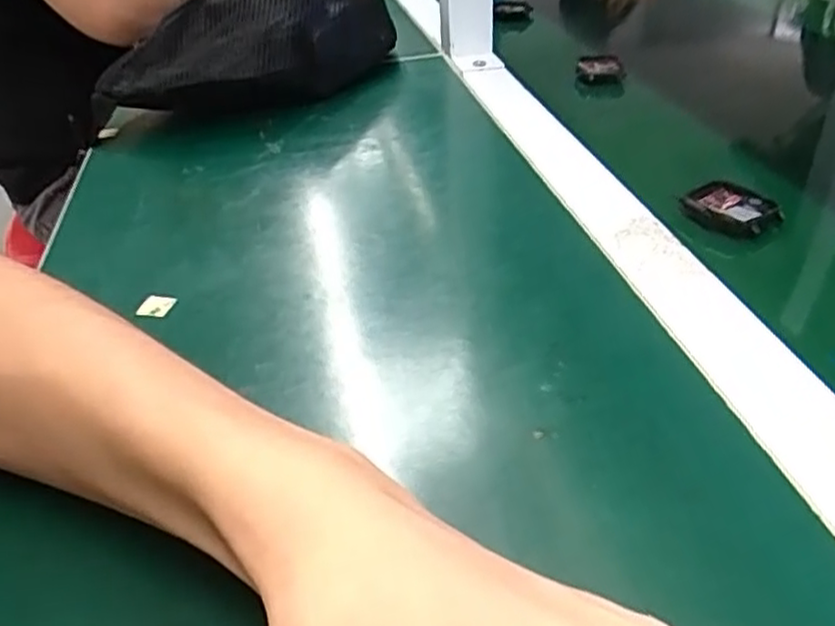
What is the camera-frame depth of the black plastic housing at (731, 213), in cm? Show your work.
Edges: (689, 191), (778, 224)
True size across the line of sight: about 5.2 cm
Apparent size = sqrt((778 - 689)^2 + (224 - 191)^2) = 95 px
Focal length: about 700 px
Distance = focal length * true size / apparent size = 700 * 5.2 / 95 = 38.3 cm
